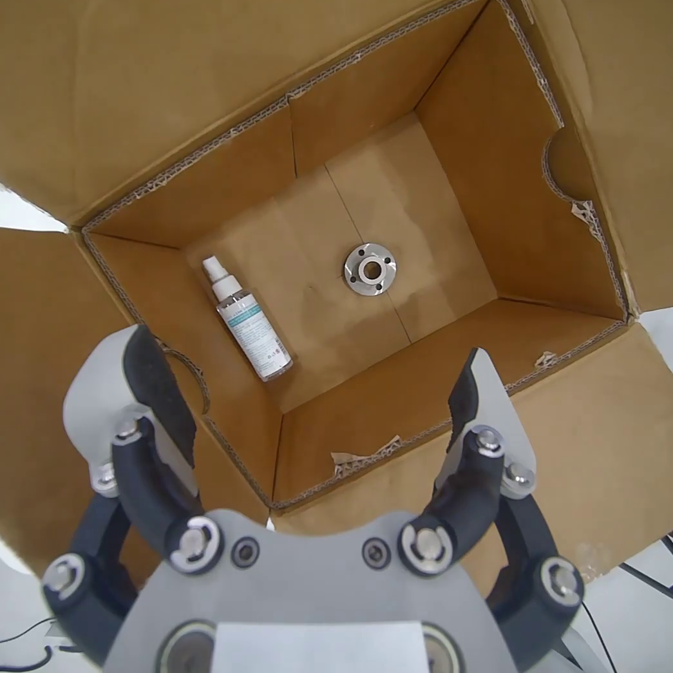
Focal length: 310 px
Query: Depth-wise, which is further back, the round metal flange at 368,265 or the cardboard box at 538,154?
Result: round metal flange
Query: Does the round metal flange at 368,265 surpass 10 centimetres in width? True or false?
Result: False.
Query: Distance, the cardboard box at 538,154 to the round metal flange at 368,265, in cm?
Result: 14.8
